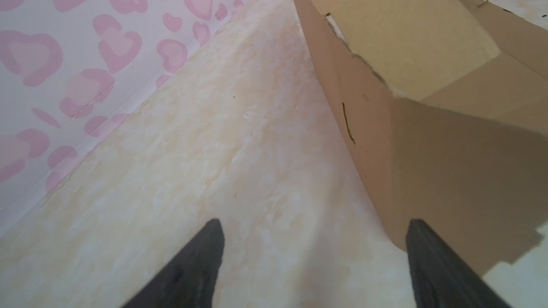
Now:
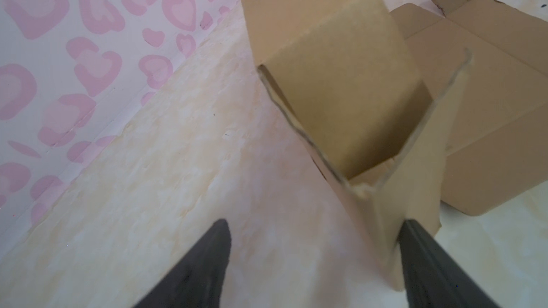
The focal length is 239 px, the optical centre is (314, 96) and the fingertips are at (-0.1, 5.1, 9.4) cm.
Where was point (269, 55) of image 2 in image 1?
[334, 7]
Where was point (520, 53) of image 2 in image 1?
[524, 54]
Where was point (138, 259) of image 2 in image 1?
[163, 222]
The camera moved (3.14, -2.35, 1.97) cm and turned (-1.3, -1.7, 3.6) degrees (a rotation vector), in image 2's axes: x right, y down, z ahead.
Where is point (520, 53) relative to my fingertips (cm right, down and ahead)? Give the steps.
Same point in image 1: (524, 54)
Lens distortion: small
With the camera's turn undone = (524, 54) rotated by (1.3, 1.7, -3.6) degrees = (535, 33)
Disparity in y = 33 − 53 = -20 px
Pixels from centre = 33 − 96 = -63 px
Depth = (focal length × move down − pixels from centre × move ahead) / disparity = (239 × (-2.35) − (-63) × 1.97) / (-20) = (-561.65 − (-124.11)) / (-20) = -437.54 / (-20) = 21.9 cm
Right of the camera ≈ 19.0 cm
Down from the camera ≈ -3.7 cm
Offset = (right, down, depth) − fingertips = (19.0, -3.7, 21.9) − (-0.1, 5.1, 9.4) = (19.1, -8.8, 12.5) cm
If I closed now, would that point be between the fingertips? no
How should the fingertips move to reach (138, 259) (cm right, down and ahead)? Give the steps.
Same point in image 1: (163, 222)
Lens distortion: small
With the camera's turn undone = (163, 222) rotated by (1.3, 1.7, -3.6) degrees = (182, 222)
Disparity in x = 182 − 138 = 44 px
Pixels from centre = 182 − 314 = -132 px
Depth = (focal length × move right − pixels from centre × move ahead) / disparity = (239 × 3.14 − (-132) × 1.97) / 44 = (750.46 − (-260.04)) / 44 = 1010.5 / 44 = 23.0 cm
Right of the camera ≈ -16.9 cm
Down from the camera ≈ 14.7 cm
Offset = (right, down, depth) − fingertips = (-16.9, 14.7, 23.0) − (-0.1, 5.1, 9.4) = (-16.8, 9.6, 13.6) cm
If I closed now, would that point be between the fingertips? no
